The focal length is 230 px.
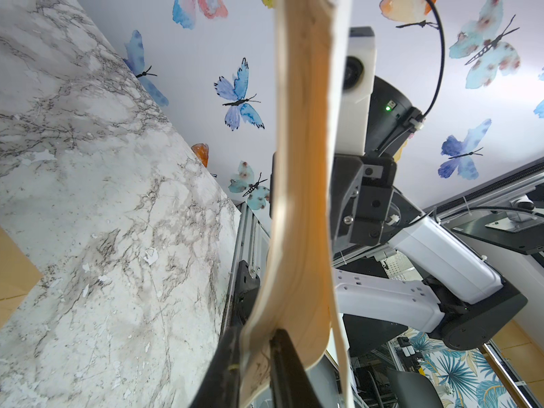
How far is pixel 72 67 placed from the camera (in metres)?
0.316

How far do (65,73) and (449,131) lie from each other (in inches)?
29.03

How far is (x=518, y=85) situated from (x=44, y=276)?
814 millimetres

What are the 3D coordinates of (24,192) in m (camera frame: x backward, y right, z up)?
(-0.200, -0.237, 0.010)

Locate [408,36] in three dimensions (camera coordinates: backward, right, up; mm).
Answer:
(-472, 263, 305)

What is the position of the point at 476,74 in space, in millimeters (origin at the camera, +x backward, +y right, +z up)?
(-497, 406, 242)

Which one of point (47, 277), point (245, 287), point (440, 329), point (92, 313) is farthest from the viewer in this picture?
point (245, 287)

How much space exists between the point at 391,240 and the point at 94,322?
340 mm

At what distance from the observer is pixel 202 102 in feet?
1.787

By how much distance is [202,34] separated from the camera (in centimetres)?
47.7

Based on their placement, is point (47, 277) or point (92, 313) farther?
point (92, 313)

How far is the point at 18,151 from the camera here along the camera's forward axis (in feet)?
0.687

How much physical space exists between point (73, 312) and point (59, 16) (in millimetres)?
424

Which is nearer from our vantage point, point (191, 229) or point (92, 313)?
point (92, 313)

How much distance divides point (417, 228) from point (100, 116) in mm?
460

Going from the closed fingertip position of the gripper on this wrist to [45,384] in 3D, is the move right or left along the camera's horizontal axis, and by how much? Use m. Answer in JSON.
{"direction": "left", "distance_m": 0.167}

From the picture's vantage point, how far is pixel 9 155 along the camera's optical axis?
0.660ft

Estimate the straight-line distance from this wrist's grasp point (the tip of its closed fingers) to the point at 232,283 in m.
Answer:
0.369

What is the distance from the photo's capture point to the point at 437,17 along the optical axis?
0.454 metres

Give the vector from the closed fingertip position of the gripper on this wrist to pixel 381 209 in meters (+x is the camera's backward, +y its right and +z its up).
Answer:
(-0.102, 0.097, 0.048)

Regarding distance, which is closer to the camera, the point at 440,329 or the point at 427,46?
the point at 440,329

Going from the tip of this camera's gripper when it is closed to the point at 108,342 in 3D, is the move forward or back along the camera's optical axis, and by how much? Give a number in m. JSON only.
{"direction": "forward", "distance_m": 0.116}

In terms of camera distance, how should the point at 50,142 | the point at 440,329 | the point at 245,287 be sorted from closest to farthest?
the point at 50,142 < the point at 440,329 < the point at 245,287

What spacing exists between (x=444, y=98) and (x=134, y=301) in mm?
670

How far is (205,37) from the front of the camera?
0.479 m

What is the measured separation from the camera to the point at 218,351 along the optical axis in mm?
76

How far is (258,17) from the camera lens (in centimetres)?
46.6
